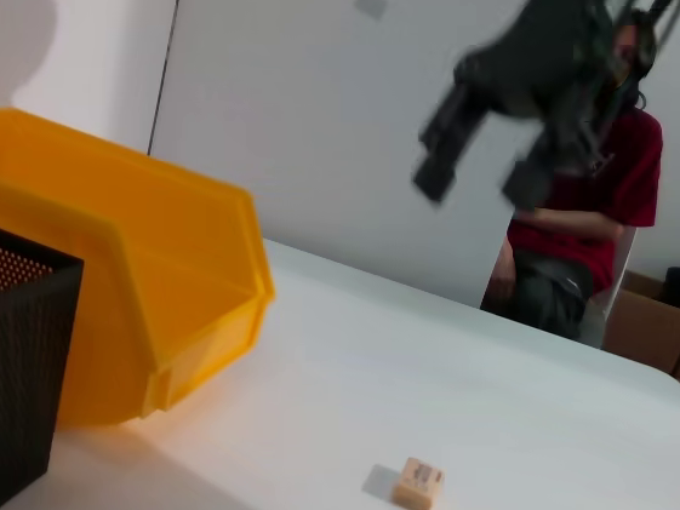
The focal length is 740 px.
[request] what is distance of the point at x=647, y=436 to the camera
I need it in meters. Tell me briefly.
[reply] From the lens, the point at x=647, y=436 is about 0.576 m away.
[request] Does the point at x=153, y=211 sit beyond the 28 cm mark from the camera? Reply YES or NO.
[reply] YES.
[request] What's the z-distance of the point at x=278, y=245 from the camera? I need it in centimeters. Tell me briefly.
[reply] In this image, the depth of the point at x=278, y=245 is roughly 78.6 cm.
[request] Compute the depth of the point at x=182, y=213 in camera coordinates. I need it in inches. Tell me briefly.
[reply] The range from the camera to the point at x=182, y=213 is 18.5 in.
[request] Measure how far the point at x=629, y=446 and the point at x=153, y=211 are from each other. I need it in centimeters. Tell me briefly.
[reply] A string stretched from the point at x=629, y=446 to the point at x=153, y=211 would measure 38.1 cm.
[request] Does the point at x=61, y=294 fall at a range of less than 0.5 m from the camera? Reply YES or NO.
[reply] YES.
